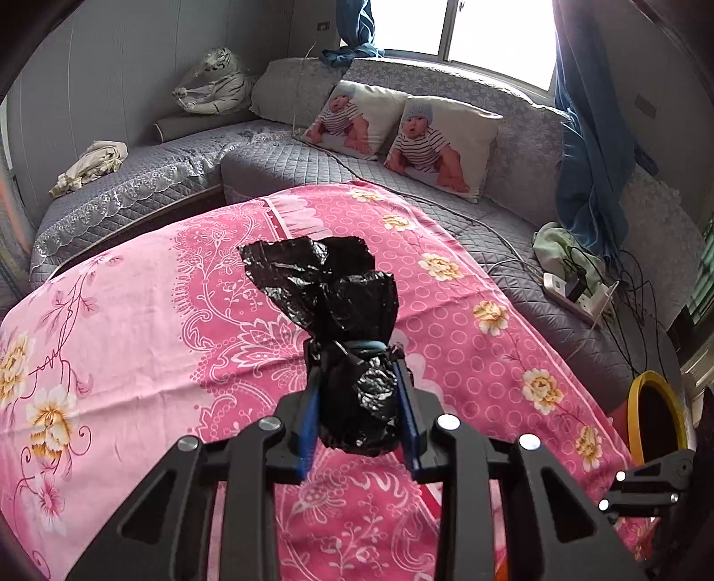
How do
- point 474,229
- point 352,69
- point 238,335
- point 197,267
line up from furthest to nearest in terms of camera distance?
1. point 352,69
2. point 474,229
3. point 197,267
4. point 238,335

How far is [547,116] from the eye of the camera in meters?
0.681

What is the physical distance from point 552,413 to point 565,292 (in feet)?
1.499

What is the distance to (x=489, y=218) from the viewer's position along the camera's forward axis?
77.8 centimetres

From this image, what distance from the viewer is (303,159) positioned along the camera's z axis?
880 mm

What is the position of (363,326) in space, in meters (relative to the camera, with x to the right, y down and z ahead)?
(0.003, 0.010, 0.121)

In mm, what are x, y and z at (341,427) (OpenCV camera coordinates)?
(-6, 47, 97)

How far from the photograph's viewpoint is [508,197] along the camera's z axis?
88.2 centimetres

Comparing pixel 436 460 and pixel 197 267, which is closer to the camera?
pixel 436 460

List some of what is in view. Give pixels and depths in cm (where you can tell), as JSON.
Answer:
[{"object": "yellow-rimmed bin", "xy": [654, 416]}, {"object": "pink flowered cloth", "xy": [134, 313], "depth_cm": 20.5}, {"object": "crumpled black plastic bag", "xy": [339, 304], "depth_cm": 11.8}, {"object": "grey quilted sofa", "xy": [277, 166], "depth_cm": 80.7}]

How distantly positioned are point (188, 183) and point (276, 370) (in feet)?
3.599

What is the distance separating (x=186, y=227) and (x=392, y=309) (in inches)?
11.91

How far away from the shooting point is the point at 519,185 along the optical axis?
83.4 cm

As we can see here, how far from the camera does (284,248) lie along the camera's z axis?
0.421ft

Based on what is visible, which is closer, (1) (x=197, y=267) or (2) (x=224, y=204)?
(1) (x=197, y=267)

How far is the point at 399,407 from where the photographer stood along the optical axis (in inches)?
3.71

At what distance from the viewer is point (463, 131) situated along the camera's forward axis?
30.46 inches

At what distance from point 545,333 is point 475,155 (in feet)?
2.184
